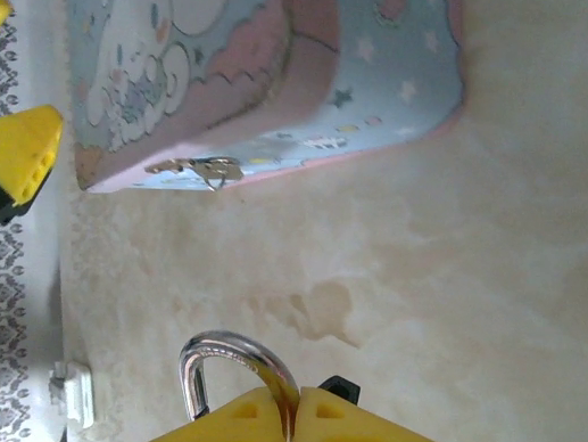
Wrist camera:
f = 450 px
In this picture, how far from the camera is the surface at <359, 425> in millimetres?
Approximately 73 mm.
What's the z-distance of the padlock located at <191, 383> from the camera in millimetres?
It's about 107 mm away.
Estimate the real-world distance between the surface at <264, 426> and the padlock located at <191, 383>. [millimetres]
That's roughly 41 mm.
i need the depth for the surface at <83, 387>
[millimetres]
I'd say 472 mm.
Tell me the distance from the camera to the surface at <555, 13>. [millimetres]
I'd say 124 mm.
For the surface at <230, 285> and the surface at <264, 426>, which is farther from the camera?
The surface at <230, 285> is the more distant one.
Are the camera and the surface at <133, 239> separated by more than 280 mm? (Y/N)
Y.
